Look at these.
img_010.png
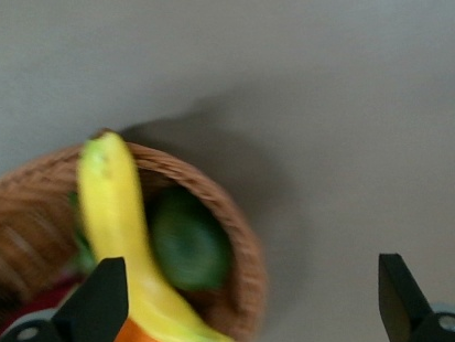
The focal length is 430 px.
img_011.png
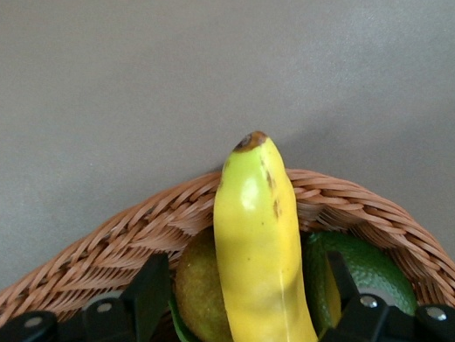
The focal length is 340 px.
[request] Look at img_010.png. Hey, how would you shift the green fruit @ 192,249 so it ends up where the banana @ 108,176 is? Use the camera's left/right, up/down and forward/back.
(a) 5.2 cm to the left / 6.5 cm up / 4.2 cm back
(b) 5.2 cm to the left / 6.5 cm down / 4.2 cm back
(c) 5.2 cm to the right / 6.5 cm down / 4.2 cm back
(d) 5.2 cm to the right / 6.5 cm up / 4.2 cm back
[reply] a
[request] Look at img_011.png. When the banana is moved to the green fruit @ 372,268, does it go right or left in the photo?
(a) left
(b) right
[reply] b
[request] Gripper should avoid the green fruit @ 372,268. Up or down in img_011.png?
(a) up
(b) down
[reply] a
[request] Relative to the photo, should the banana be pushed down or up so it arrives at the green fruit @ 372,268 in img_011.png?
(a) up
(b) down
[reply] b
